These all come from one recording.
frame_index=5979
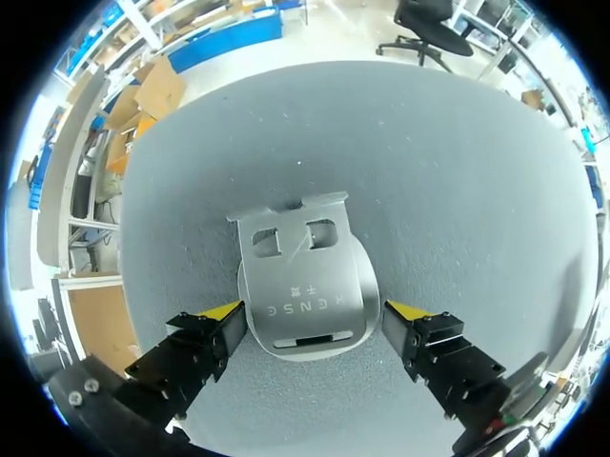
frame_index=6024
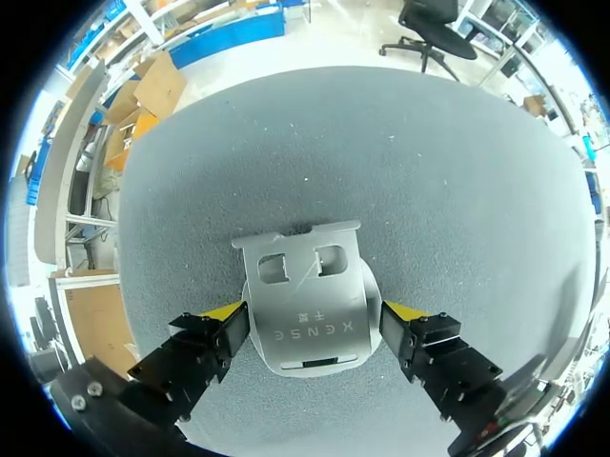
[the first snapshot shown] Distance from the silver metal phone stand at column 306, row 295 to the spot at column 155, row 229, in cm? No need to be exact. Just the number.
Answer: 14
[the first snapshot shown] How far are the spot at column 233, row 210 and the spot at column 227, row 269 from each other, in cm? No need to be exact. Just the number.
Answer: 4
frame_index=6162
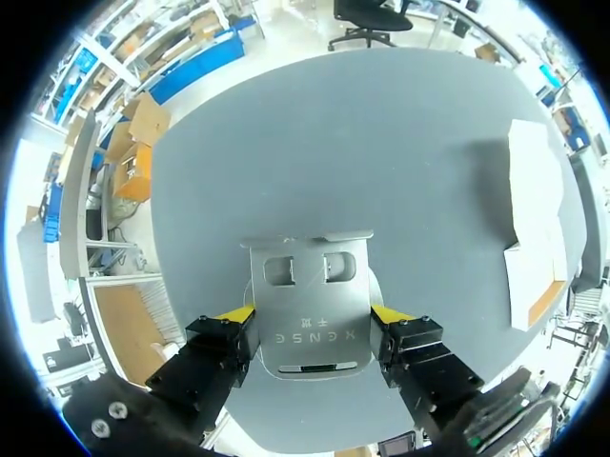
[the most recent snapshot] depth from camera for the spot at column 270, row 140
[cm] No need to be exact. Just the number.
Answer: 26
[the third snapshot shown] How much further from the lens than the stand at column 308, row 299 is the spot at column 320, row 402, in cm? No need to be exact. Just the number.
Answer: 12
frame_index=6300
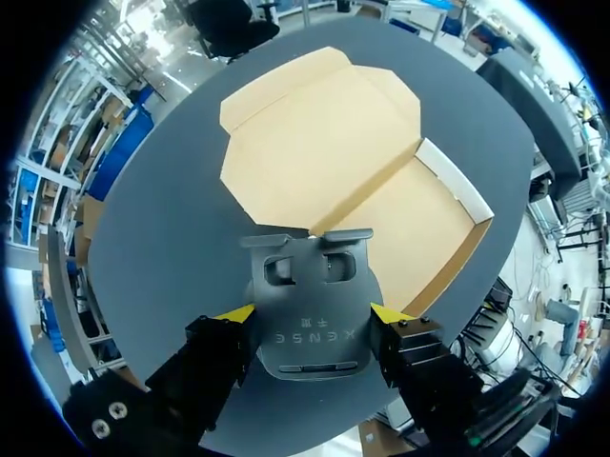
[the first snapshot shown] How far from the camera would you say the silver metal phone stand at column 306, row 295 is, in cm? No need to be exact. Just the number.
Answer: 10
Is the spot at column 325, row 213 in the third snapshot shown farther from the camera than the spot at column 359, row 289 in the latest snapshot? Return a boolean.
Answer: True
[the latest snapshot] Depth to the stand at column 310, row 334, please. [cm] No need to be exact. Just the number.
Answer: 10
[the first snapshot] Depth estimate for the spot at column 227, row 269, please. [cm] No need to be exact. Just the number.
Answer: 12
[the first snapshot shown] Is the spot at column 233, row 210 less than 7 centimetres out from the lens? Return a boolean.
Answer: False
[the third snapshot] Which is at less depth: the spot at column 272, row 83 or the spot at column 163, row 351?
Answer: spot at column 272, row 83
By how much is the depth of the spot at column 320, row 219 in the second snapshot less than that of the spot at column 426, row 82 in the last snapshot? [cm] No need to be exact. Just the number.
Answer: 15
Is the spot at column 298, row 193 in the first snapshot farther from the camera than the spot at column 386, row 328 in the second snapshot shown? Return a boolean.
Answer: True
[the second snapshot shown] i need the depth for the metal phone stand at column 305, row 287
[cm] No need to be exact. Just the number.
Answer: 10
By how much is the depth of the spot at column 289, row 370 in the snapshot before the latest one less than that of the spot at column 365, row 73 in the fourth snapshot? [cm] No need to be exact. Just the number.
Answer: 9
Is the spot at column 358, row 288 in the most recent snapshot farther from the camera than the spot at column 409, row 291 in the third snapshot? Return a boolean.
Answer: False
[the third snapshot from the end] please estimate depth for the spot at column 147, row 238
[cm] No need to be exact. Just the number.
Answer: 12
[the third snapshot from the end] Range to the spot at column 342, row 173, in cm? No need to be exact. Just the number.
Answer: 13
